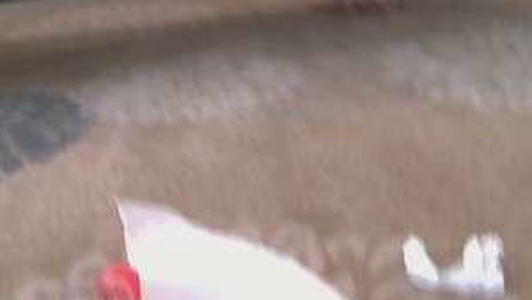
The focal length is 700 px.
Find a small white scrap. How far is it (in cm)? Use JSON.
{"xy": [477, 274], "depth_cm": 48.2}
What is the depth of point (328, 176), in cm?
68.0
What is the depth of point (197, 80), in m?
1.03
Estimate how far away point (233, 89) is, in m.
0.97
